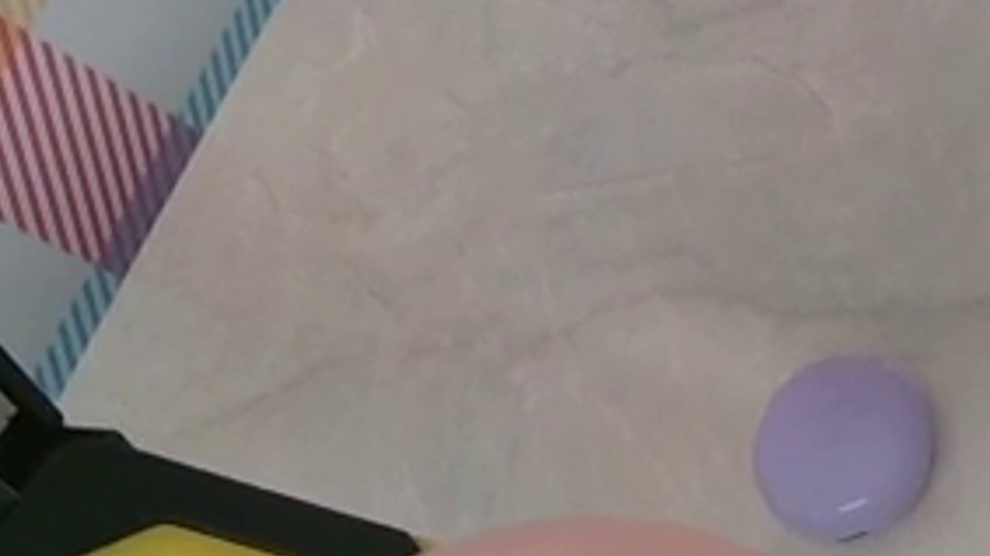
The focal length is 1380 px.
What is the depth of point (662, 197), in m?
0.46
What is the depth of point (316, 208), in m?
0.58
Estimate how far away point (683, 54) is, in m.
0.48
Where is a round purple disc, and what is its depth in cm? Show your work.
Pixel: (844, 438)
Edges: (844, 358), (844, 540)
Apparent size = 540 - 358 = 182 px
Real size ~ 4.8 cm
Depth = focal length * real size / apparent size = 1380 * 4.8 / 182 = 36.4 cm
